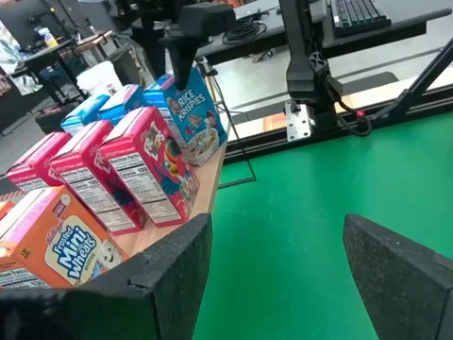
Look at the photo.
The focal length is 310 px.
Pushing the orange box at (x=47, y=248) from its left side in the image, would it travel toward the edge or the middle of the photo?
The middle

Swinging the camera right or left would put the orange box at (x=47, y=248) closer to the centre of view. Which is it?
Left

